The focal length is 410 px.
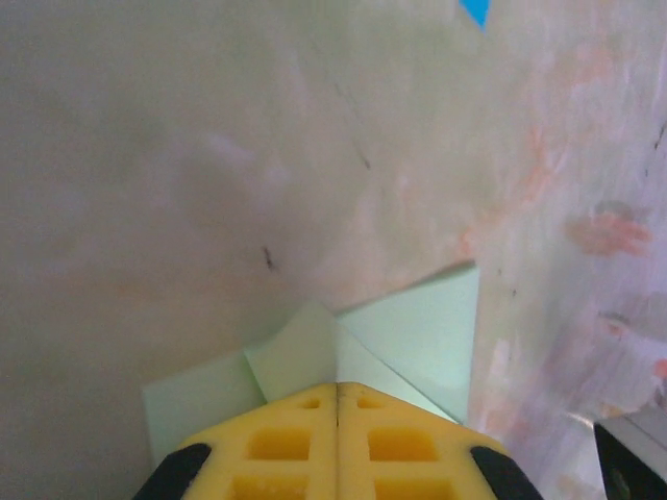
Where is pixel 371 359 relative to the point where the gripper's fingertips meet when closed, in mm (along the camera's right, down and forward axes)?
(8, -2, 7)

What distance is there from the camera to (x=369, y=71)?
0.274 ft

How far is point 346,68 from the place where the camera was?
8.0cm

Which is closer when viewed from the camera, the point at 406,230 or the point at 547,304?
the point at 406,230

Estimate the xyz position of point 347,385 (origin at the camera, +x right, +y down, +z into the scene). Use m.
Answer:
(0.003, 0.029, 0.087)

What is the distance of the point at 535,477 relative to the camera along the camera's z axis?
208 mm

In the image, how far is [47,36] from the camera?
0.049 m

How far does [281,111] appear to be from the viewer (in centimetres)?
7.2

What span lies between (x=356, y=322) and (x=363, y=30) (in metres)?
0.062

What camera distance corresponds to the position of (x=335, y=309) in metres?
0.090

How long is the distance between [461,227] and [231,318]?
7.3 cm

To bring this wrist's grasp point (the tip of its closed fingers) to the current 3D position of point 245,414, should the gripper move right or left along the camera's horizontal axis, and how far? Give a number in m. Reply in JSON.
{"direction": "left", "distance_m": 0.017}

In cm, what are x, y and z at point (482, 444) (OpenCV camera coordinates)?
(2.3, 3.1, 6.4)

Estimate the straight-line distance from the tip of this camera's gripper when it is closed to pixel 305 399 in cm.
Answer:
1.5

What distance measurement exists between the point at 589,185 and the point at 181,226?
181 mm

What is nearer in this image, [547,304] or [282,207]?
[282,207]

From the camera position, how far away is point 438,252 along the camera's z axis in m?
0.112

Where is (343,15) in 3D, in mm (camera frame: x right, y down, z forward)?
(2, -44, 77)

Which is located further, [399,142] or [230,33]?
[399,142]

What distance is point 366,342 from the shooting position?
99 millimetres

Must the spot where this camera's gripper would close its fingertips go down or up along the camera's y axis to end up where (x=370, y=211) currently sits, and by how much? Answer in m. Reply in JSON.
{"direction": "up", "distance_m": 0.038}

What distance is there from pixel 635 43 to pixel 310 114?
190 mm

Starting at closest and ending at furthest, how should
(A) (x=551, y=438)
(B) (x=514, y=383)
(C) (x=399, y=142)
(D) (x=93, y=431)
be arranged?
(D) (x=93, y=431) → (C) (x=399, y=142) → (B) (x=514, y=383) → (A) (x=551, y=438)

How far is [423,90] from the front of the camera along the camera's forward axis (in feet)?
0.314

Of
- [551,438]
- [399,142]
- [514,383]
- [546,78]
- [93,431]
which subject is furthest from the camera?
[551,438]

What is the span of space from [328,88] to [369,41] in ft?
0.048
